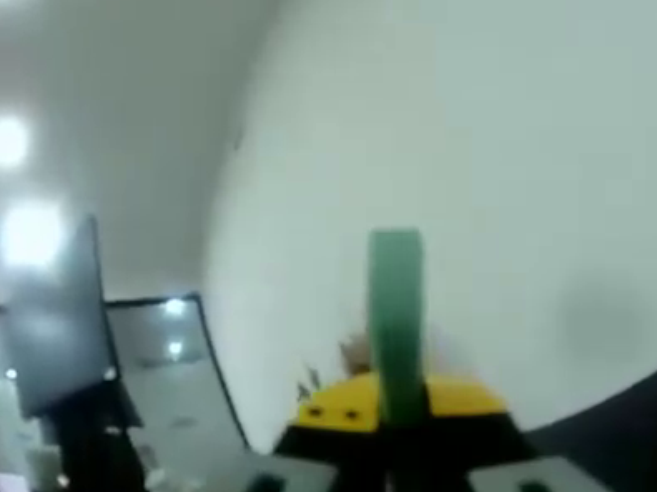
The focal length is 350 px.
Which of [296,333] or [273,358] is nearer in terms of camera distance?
[296,333]

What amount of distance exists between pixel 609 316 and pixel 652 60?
377 millimetres

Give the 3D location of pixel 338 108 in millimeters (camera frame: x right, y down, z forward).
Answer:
(18, -368, 895)

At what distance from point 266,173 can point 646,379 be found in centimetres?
131.7

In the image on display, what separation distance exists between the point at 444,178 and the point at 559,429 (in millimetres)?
490

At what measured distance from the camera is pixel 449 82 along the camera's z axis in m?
0.575

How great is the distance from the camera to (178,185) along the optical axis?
1.953 m

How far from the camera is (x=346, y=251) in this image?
0.915 metres

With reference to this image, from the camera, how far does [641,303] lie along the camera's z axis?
33.1 cm

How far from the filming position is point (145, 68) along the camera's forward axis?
1301mm

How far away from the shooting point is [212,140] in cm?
180.4

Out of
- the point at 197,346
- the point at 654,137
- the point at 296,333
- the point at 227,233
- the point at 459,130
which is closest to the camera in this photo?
the point at 654,137

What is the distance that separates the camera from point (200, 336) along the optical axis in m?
2.643

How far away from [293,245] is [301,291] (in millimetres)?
157

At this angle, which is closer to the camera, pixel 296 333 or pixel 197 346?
pixel 296 333

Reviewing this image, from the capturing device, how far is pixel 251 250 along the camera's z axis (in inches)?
61.03

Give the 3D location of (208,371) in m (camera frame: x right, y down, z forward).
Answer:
(-0.965, 0.973, 2.497)
